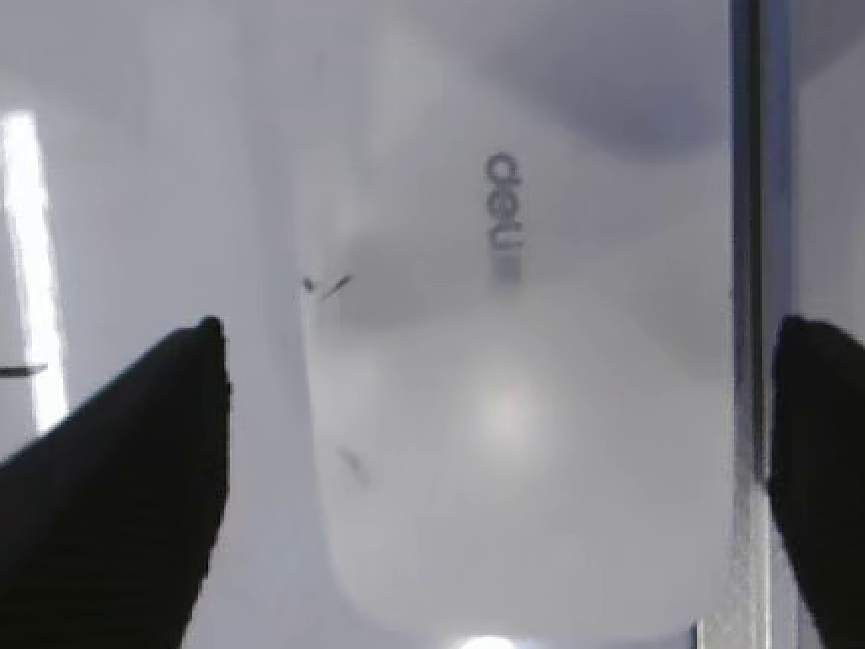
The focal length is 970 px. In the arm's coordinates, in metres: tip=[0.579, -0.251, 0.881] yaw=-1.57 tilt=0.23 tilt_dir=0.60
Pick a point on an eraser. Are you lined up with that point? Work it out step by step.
Eraser: pixel (509, 200)
Where the gripper would land: (508, 332)
Offset right in the picture: about 0.000 m
Offset up in the picture: about 0.020 m
Picture right, in the arm's axes = (cos(yaw), sin(yaw)) = (cos(-1.57), sin(-1.57)) = (0.001, -1.000)
Picture up, in the arm's axes = (-sin(yaw), cos(yaw)) = (1.000, 0.001)
Move = offset right * picture right + offset up * picture up = 0.000 * (0.001, -1.000) + 0.020 * (1.000, 0.001) = (0.020, 0.000) m
Target = tip + move = (0.579, -0.251) + (0.020, 0.000) = (0.599, -0.251) m
Distance to move = sqrt(0.020^2 + 0.000^2) = 0.02000 m
Lined up (within 0.02 m)? 0.02000 >= 0.02, so no
